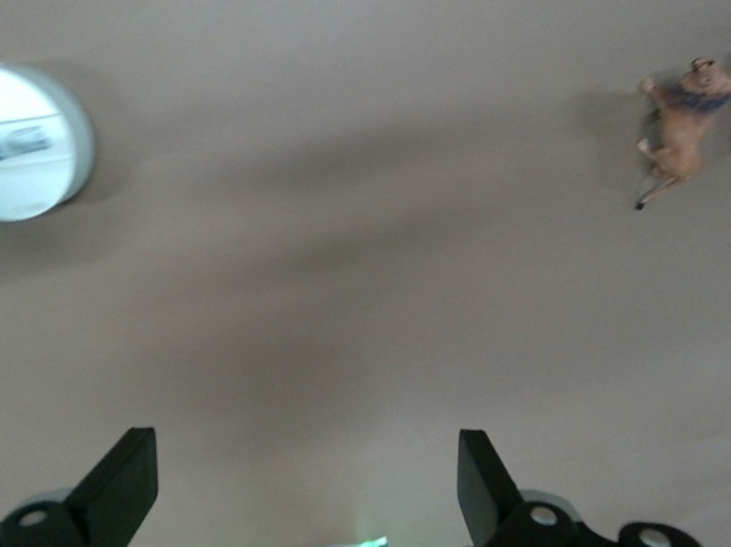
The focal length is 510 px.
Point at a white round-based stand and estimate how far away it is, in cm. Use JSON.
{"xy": [3, 136], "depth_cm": 39.1}
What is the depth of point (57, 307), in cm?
47.5
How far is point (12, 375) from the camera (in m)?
0.501
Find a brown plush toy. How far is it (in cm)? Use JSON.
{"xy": [688, 106], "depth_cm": 37.3}
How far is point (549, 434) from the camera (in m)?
0.551
